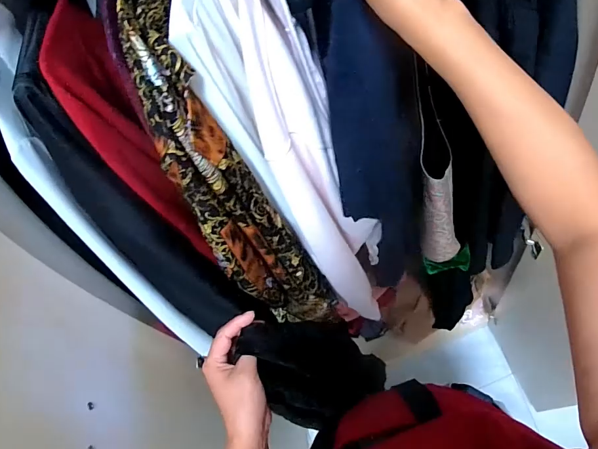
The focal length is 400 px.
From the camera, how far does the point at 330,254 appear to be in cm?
61.9

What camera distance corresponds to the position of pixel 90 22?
39.6cm

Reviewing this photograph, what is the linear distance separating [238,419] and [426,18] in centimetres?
41.8

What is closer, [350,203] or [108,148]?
[108,148]

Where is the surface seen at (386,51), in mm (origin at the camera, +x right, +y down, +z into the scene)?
(83, -170, 365)

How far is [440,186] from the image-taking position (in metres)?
0.499

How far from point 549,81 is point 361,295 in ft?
1.596

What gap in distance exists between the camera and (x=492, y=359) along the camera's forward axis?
4.414ft

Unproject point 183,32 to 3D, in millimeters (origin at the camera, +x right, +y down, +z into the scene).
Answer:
(-115, -171, 335)

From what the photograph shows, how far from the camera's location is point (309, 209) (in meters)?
0.537

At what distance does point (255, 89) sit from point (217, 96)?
1.73 inches

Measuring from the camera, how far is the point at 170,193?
0.479 m

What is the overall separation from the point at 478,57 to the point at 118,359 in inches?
26.19

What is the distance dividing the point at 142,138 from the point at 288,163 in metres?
0.176

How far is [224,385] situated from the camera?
15.89 inches

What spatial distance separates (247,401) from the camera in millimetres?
396

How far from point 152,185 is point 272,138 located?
0.526 feet

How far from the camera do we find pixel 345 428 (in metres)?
0.440

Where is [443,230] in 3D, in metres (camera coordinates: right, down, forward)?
(0.219, 0.011, 0.588)
